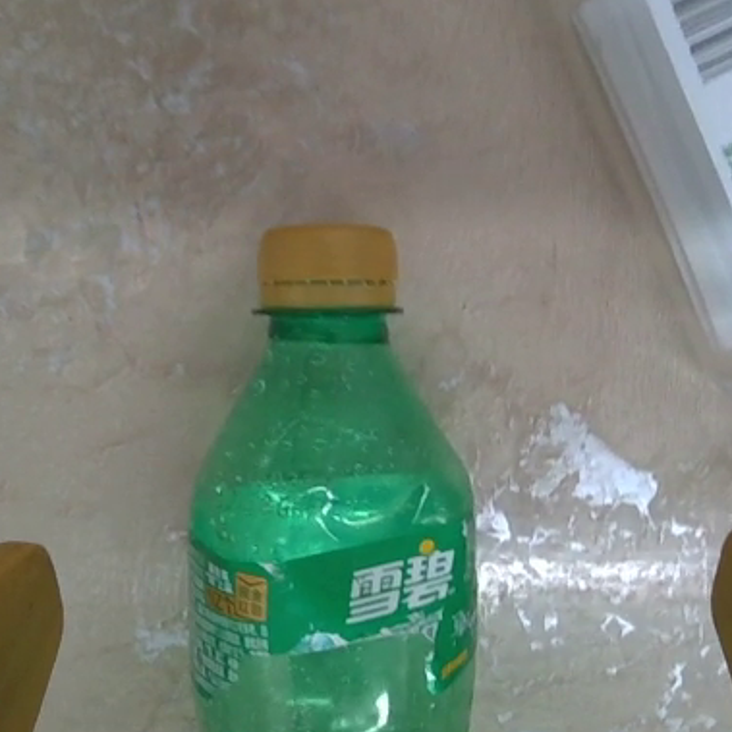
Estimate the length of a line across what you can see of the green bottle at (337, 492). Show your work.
Real size: about 5.6 cm
Opposite edges: (196, 492), (472, 492)
Size in the image = 472 - 196 = 276 px
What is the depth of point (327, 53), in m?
0.180
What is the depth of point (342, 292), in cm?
15.2
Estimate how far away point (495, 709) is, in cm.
19.9
